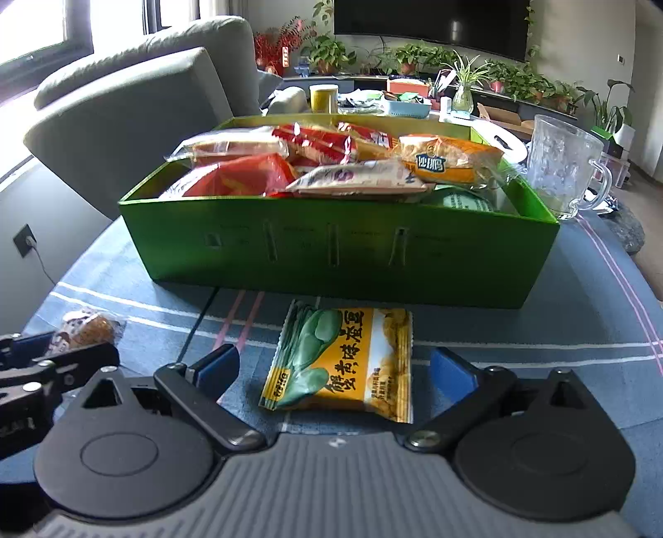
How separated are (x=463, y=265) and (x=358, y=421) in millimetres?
97

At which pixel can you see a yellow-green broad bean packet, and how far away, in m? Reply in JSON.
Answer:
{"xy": [343, 364], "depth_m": 0.137}

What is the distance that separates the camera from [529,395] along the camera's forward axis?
0.229ft

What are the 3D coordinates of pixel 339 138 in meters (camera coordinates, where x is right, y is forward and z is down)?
(0.003, 0.157, -0.075)

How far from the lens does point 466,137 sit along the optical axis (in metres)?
0.28

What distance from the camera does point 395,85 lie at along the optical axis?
1003mm

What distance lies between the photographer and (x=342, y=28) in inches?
68.31

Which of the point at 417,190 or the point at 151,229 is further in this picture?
the point at 151,229

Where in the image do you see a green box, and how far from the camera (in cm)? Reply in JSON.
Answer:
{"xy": [331, 252], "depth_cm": 16.4}

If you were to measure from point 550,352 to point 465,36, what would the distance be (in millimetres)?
2549

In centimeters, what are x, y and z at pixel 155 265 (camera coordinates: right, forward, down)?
(-12.6, 19.0, -0.7)

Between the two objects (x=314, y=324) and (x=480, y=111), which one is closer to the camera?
(x=314, y=324)

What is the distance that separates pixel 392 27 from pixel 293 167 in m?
2.38

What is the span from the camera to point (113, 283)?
0.20m

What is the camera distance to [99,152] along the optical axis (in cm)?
46.8

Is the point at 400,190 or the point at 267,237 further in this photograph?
the point at 267,237

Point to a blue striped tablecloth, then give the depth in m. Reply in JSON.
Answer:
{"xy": [538, 331], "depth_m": 0.161}

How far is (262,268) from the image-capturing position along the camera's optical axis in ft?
0.59

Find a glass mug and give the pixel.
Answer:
(563, 174)

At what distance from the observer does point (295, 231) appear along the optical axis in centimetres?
15.8

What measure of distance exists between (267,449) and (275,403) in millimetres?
81
